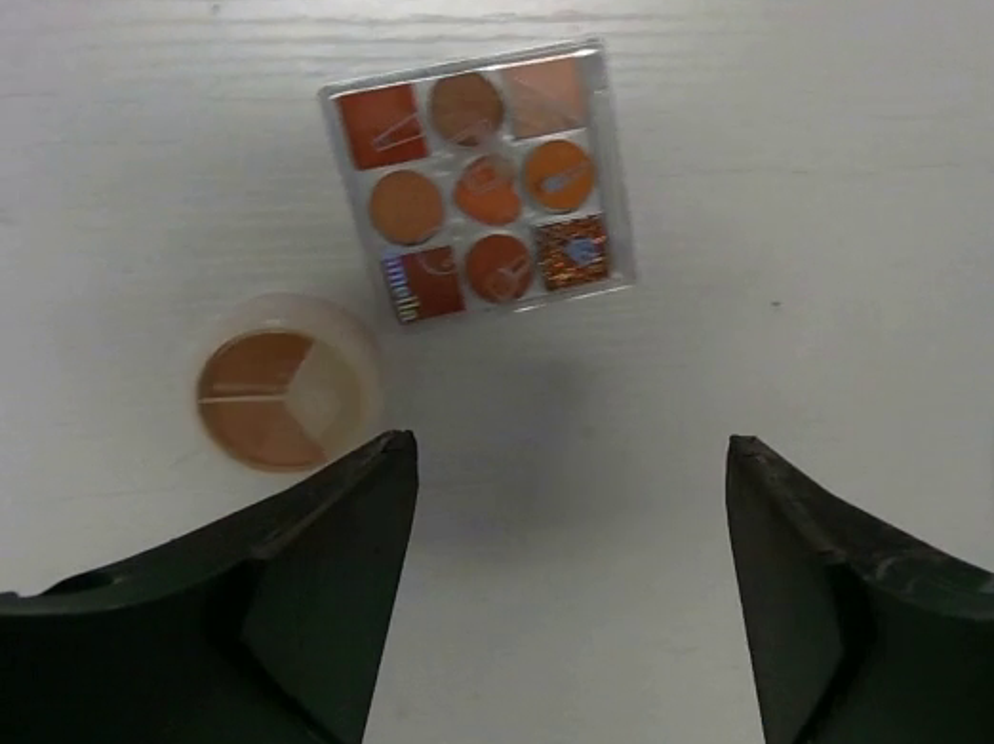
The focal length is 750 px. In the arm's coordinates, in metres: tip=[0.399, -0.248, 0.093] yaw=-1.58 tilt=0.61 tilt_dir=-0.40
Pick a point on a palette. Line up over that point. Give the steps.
Palette: pixel (475, 189)
Spot straight below the gripper: (512, 343)
Gap right in the picture ~ -0.008 m
Gap up in the picture ~ 0.045 m
Picture right, in the arm's axes = (cos(yaw), sin(yaw)) = (cos(-1.58), sin(-1.58)) = (-0.009, -1.000)
Picture up, in the arm's axes = (-sin(yaw), cos(yaw)) = (1.000, -0.009)
Move = gap right * picture right + gap up * picture up = -0.008 * (-0.009, -1.000) + 0.045 * (1.000, -0.009) = (0.045, 0.008) m
New position = tip + move = (0.399, -0.248) + (0.045, 0.008) = (0.444, -0.240) m
Length of the move = sqrt(0.045**2 + 0.008**2) = 0.046 m
Lined up already (within 0.02 m)? 0.046 >= 0.02, so no
